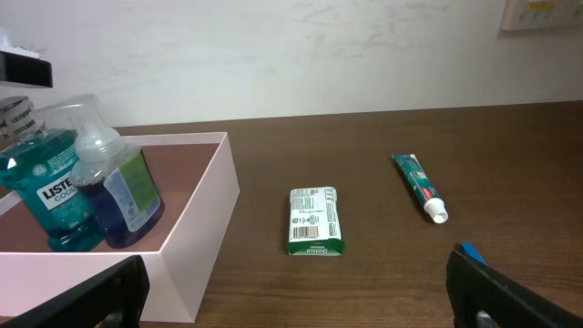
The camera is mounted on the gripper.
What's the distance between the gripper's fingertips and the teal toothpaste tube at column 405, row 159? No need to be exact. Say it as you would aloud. thirty-seven centimetres
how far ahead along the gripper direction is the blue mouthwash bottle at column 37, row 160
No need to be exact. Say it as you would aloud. nineteen centimetres
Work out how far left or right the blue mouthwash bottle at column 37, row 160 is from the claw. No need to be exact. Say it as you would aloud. left: twenty-five centimetres
